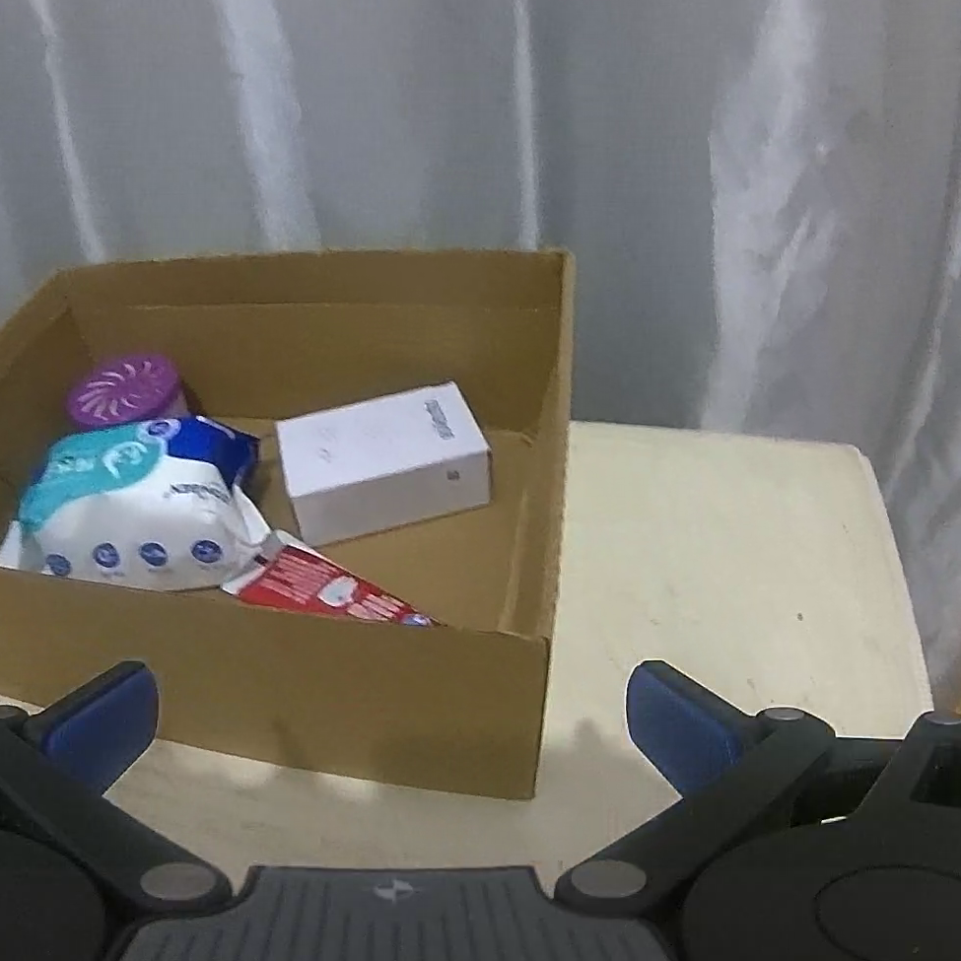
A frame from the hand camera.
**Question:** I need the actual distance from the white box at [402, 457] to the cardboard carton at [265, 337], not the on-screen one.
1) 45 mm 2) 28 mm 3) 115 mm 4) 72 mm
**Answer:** 3)

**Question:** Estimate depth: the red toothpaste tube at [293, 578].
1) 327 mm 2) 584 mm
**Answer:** 1)

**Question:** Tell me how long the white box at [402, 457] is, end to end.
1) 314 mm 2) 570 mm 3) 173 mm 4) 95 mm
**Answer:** 4)

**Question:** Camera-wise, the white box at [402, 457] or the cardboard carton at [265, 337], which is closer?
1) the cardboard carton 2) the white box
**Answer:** 2)

